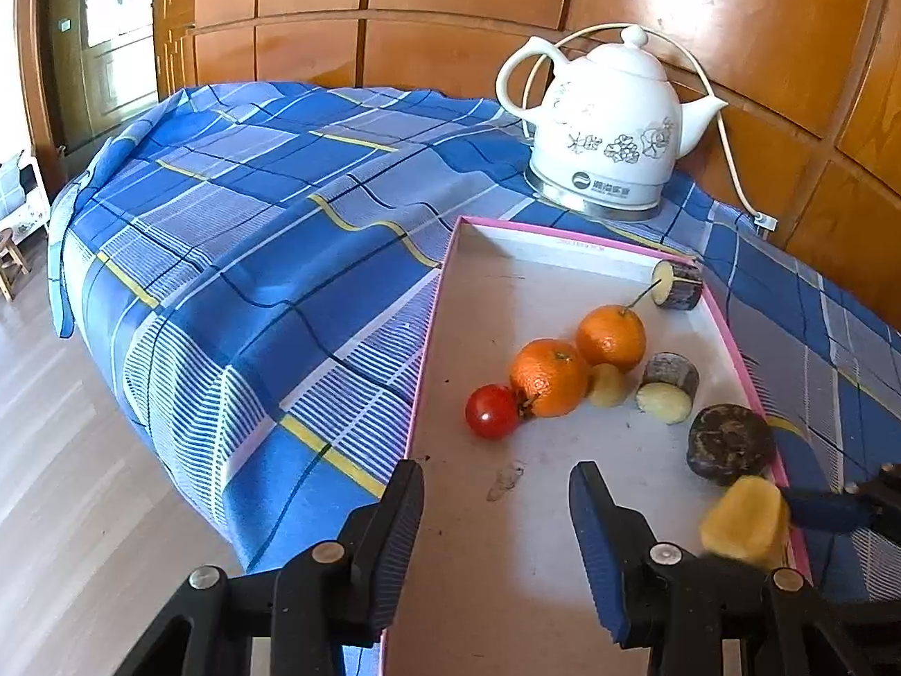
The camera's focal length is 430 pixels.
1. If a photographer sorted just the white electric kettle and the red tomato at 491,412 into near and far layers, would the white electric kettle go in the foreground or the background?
The background.
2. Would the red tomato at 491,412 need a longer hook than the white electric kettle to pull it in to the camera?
No.
